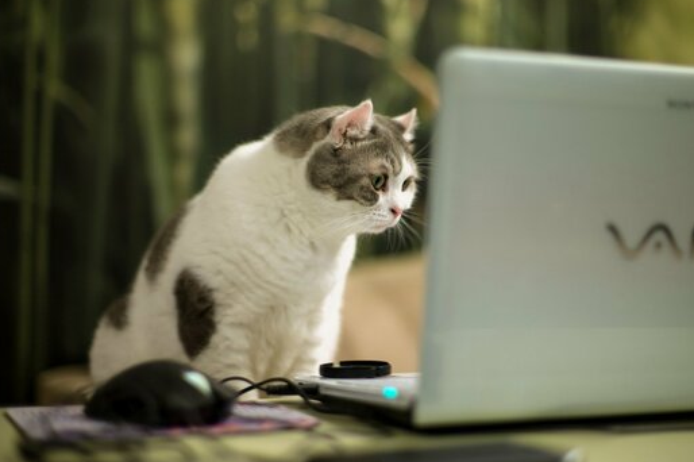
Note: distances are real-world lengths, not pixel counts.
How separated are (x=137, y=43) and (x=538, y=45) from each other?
1.21 meters

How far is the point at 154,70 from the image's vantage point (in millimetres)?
2561

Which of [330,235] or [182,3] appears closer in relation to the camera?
[330,235]

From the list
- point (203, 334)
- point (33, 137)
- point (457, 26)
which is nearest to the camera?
point (203, 334)

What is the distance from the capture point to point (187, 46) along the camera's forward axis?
2587mm

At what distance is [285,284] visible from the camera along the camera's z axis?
1.48 meters

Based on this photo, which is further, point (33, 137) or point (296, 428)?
point (33, 137)

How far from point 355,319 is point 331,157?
0.97 m

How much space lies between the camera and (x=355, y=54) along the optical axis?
277 cm

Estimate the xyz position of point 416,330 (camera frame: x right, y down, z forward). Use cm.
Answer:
(17, 25, 250)

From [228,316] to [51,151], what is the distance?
1.21 m

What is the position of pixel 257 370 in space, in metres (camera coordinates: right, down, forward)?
(-0.14, 0.21, 1.51)

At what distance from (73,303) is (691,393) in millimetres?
1904

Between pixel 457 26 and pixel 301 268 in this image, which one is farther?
pixel 457 26

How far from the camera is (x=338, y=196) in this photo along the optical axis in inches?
59.9

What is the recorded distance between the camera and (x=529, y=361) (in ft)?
2.72

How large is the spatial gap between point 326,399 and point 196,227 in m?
0.55

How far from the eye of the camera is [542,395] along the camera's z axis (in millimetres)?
841

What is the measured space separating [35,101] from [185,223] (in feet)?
3.51

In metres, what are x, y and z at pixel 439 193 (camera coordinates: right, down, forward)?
(0.07, -0.03, 0.78)

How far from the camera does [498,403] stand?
821 millimetres

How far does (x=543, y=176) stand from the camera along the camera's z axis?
32.5 inches

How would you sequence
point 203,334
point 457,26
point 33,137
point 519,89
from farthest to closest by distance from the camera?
point 457,26 > point 33,137 > point 203,334 > point 519,89
